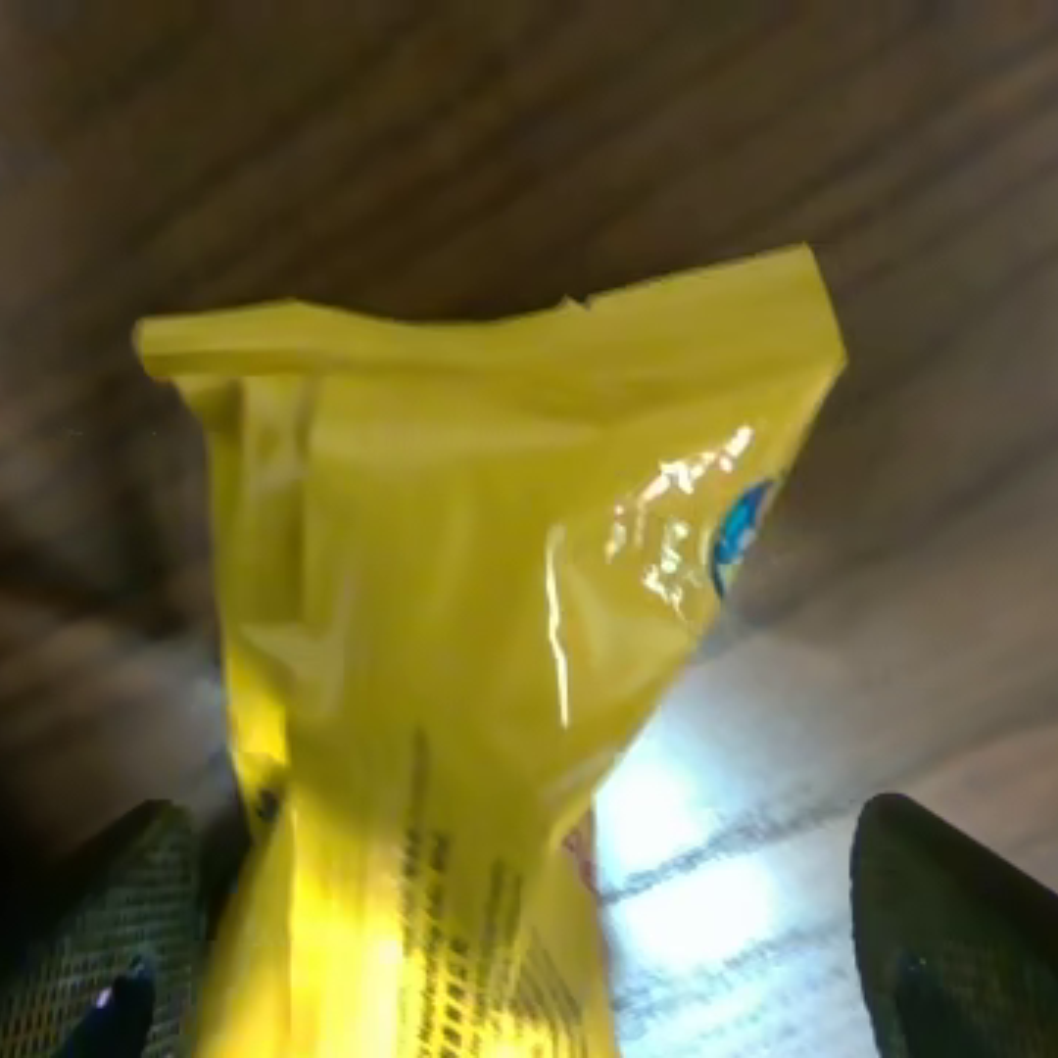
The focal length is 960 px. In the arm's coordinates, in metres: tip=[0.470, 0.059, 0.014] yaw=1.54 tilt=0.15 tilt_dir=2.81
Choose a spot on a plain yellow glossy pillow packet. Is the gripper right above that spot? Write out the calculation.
Plain yellow glossy pillow packet: at (465, 677)
Where the gripper would land: (509, 874)
Gap right in the image ≈ -0.005 m
Gap up in the image ≈ 0.024 m
Image right, in the arm's axes = (cos(yaw), sin(yaw)) = (cos(1.54), sin(1.54)) = (0.031, 1.000)
Image up, in the arm's axes = (-sin(yaw), cos(yaw)) = (-1.000, 0.031)
Move = gap right * image right + gap up * image up = -0.005 * (0.031, 1.000) + 0.024 * (-1.000, 0.031) = (-0.024, -0.004) m
Target = tip + move = (0.470, 0.059) + (-0.024, -0.004) = (0.446, 0.055) m
Length of the move = sqrt((-0.024)^2 + (-0.004)^2) = 0.024 m
Lined up (within 0.02 m)? 0.024 >= 0.02, so no
